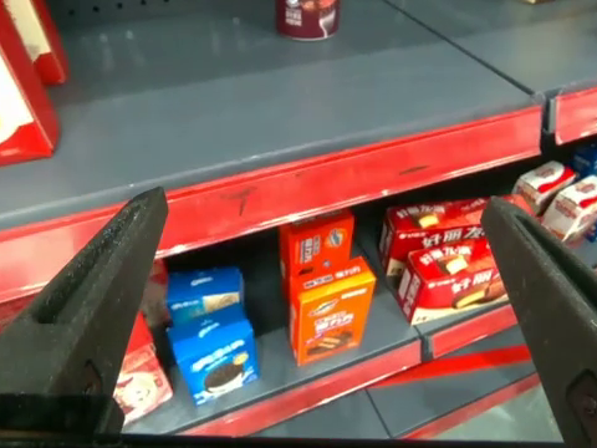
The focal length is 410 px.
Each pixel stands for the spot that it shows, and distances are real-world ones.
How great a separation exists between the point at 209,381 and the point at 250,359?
5.8 cm

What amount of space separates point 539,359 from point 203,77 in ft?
1.073

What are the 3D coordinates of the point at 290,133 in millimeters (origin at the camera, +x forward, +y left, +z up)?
(289, 7, 63)

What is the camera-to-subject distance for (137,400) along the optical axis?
1.672 ft

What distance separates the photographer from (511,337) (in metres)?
1.070

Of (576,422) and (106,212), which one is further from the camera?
(106,212)

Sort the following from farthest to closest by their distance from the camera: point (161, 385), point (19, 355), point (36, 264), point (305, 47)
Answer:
point (161, 385) > point (305, 47) > point (36, 264) > point (19, 355)

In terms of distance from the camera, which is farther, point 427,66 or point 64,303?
point 427,66

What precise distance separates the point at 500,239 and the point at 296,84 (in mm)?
263

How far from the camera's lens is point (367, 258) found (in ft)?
2.420

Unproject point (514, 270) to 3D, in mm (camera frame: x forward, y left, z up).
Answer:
(111, -57, -13)

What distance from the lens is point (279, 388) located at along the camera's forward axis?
57.4 centimetres

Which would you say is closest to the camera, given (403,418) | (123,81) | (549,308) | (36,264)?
(549,308)

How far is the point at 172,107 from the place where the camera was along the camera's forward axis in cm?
31.6

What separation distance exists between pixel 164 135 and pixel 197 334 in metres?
0.275

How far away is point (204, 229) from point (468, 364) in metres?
0.964

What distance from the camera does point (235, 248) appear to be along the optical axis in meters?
0.724

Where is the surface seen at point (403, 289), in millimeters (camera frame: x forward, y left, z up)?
(642, -162, -102)

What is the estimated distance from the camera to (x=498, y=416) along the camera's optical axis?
3.381 ft

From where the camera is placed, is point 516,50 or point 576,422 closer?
point 576,422

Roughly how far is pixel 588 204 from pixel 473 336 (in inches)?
10.84

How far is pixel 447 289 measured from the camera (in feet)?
1.965

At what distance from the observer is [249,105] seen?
1.044 feet
